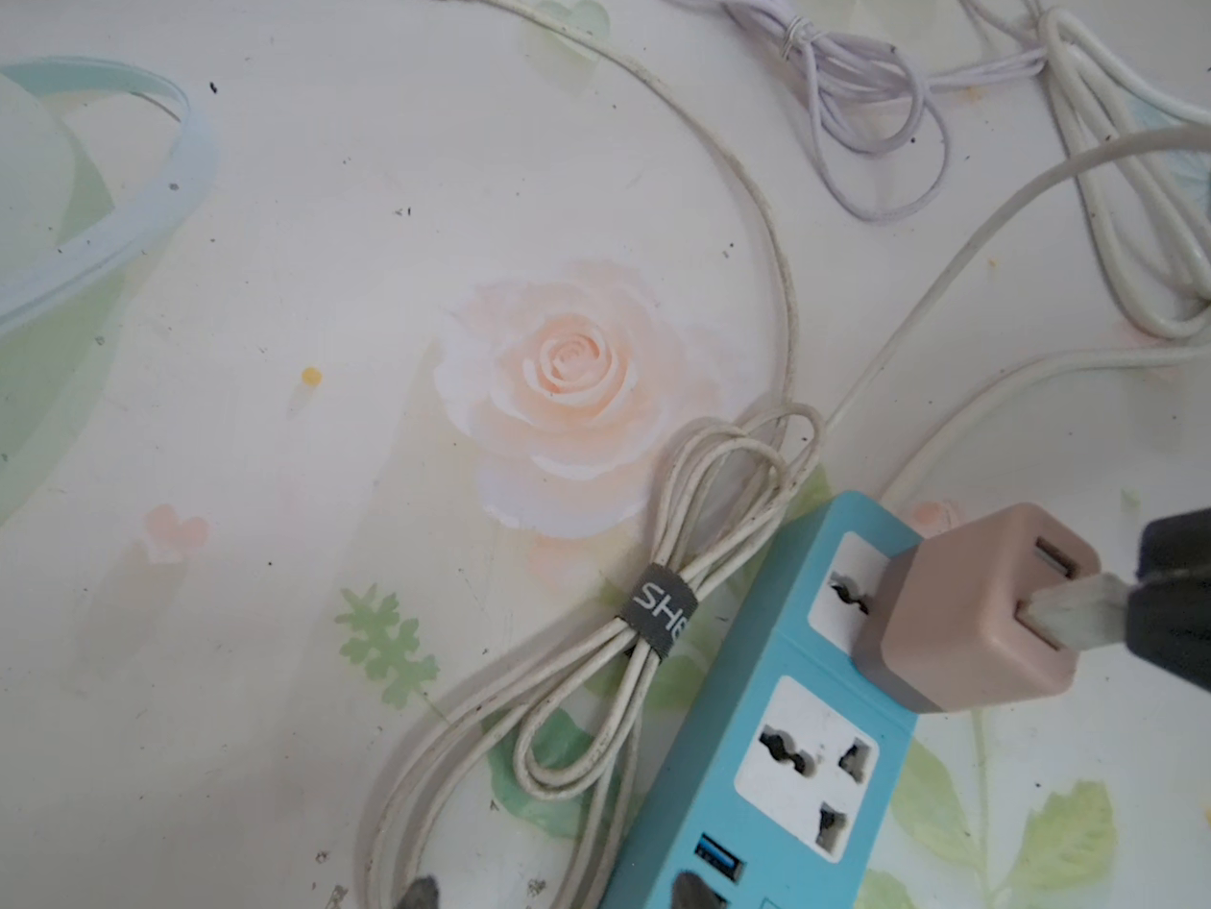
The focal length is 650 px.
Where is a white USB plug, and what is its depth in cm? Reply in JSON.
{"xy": [1078, 601], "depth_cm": 13.7}
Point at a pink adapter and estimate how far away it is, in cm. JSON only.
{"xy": [978, 615], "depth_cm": 14.8}
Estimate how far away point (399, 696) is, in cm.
18.3
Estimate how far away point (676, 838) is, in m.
0.161
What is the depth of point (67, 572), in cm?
17.3
